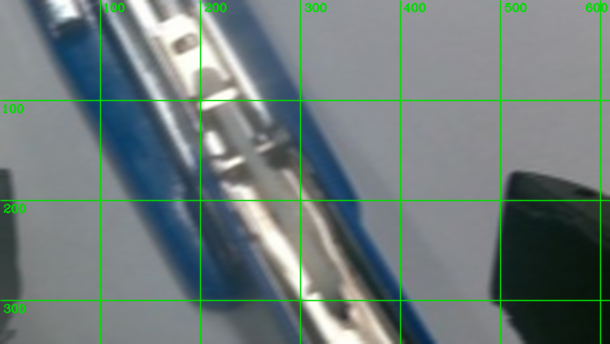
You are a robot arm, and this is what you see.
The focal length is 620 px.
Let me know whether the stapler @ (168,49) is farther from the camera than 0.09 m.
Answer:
yep
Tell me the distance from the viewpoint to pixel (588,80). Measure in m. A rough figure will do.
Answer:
around 0.19 m
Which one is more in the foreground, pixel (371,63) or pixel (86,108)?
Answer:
pixel (86,108)
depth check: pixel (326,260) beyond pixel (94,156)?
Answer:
nope
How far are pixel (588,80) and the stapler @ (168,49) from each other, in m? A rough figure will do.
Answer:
around 0.12 m
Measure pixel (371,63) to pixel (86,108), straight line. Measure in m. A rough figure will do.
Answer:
around 0.08 m
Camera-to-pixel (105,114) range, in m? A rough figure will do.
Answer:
around 0.16 m
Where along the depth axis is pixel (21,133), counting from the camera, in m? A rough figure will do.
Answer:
around 0.16 m
